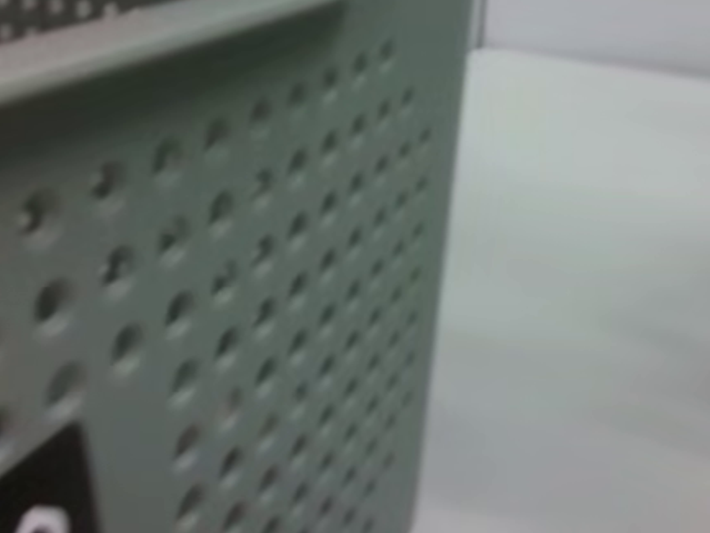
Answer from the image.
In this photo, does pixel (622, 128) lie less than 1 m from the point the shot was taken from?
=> Yes
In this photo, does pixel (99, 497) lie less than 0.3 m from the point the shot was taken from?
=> Yes
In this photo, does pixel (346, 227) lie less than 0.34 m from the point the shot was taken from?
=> Yes
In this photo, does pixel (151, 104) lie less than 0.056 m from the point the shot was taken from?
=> No
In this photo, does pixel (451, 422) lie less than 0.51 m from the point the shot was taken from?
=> Yes
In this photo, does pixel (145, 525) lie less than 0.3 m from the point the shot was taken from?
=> Yes
